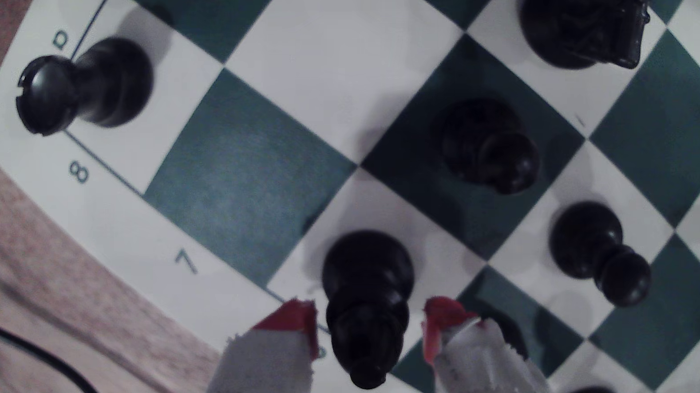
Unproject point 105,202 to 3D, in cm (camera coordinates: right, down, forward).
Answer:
(-6.0, 0.1, 12.2)

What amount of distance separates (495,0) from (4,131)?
12.8 cm

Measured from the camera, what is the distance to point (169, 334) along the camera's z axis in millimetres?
130

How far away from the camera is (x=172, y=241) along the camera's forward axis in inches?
4.85

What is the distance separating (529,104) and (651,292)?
0.200 feet

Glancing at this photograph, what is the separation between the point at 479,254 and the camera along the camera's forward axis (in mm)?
121

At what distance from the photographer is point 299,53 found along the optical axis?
0.366 feet

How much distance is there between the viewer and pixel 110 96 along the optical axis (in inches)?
3.98

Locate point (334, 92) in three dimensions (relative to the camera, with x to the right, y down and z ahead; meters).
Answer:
(-0.003, -0.022, 0.114)

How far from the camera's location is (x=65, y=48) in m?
0.112

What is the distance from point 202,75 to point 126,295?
0.196 ft

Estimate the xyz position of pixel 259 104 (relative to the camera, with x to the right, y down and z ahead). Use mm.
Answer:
(-19, -20, 115)

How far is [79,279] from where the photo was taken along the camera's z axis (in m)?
0.128

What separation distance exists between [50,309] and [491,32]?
0.136 meters

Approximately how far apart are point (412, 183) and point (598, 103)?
46mm

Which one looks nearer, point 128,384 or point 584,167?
point 584,167

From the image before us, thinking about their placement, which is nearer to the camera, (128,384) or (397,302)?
(397,302)

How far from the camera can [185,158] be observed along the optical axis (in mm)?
118

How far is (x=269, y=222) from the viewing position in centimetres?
12.1

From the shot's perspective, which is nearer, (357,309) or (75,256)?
(357,309)

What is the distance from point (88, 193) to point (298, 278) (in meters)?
0.057
